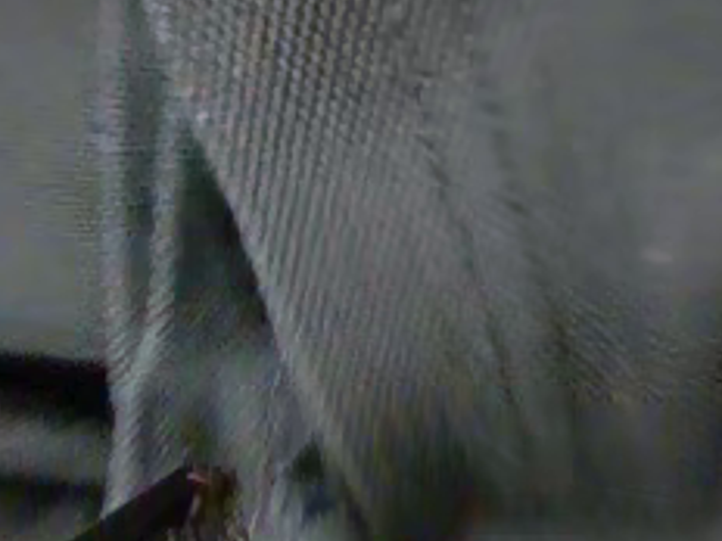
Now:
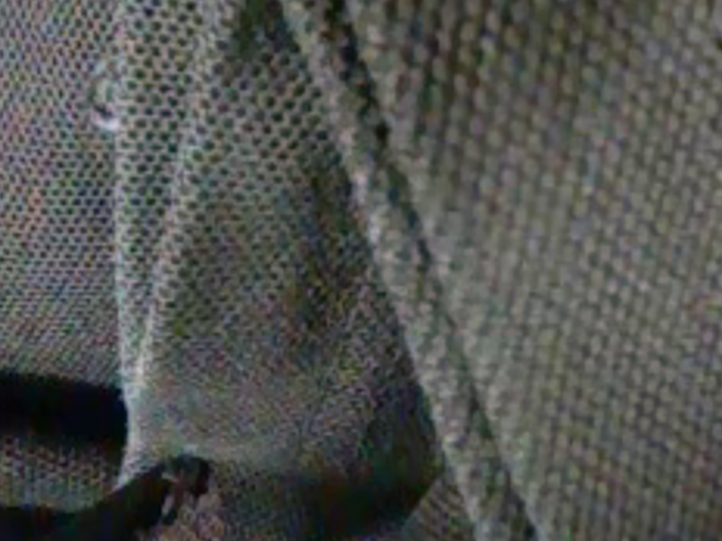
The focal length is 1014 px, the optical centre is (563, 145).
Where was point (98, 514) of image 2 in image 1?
on the gripper
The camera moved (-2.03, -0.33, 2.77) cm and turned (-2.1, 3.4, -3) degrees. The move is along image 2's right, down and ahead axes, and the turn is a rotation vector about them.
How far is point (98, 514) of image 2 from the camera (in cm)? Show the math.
Same point in image 1: it moves with the camera, so can't triangulate
Estimated depth ~ 7.7 cm
